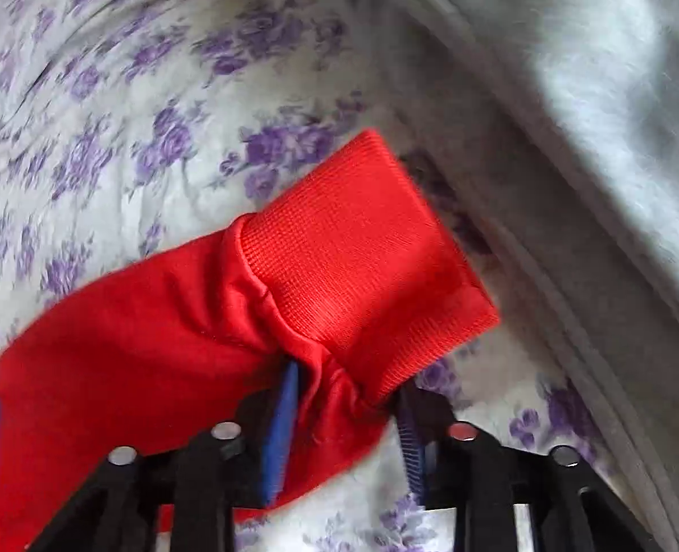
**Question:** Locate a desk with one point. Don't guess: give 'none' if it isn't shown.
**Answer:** none

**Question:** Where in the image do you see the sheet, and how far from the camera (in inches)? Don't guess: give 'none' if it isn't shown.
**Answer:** column 144, row 129, 6.8 inches

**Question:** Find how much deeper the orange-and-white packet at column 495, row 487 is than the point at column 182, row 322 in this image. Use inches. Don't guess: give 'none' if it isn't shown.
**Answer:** none

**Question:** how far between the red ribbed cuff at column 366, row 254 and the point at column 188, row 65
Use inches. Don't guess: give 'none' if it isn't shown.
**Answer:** 6.8

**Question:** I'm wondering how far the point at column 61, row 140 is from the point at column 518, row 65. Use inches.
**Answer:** 12.8

